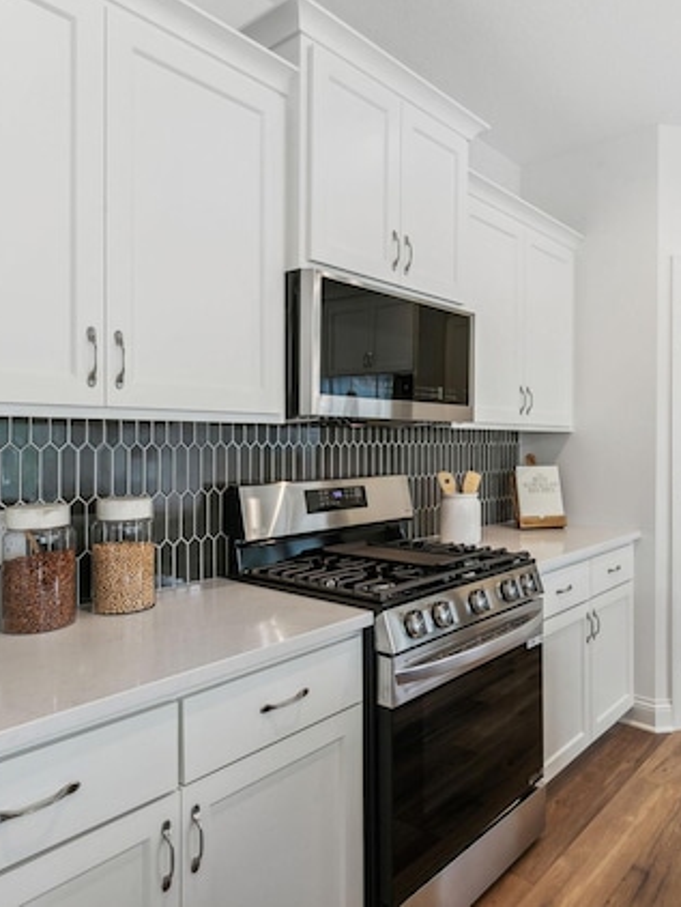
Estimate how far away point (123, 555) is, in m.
1.567
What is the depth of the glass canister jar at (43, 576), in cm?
141.0
